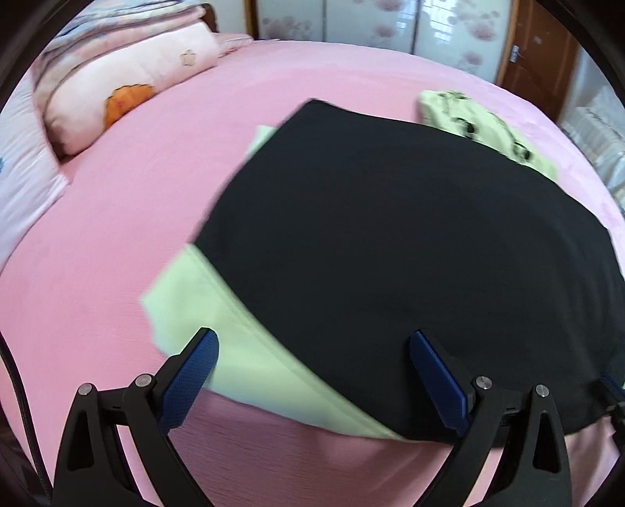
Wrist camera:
**Which is nearer to the camera, would you say: point (165, 222) or point (454, 321)?
1. point (165, 222)
2. point (454, 321)**
2

**Which is nearer to the camera, would you say: point (325, 87) or point (199, 128)?
1. point (325, 87)
2. point (199, 128)**
2

**For this image, determine the depth of point (331, 277).
1. 520 millimetres
2. 126 millimetres
3. 202 millimetres
4. 324 millimetres**
2

**Is distance camera to point (472, 224) smaller than 300 millimetres?
1. Yes
2. No**
1

**Report the depth value at point (292, 278).
1. 197 millimetres
2. 307 millimetres
3. 126 millimetres**
3

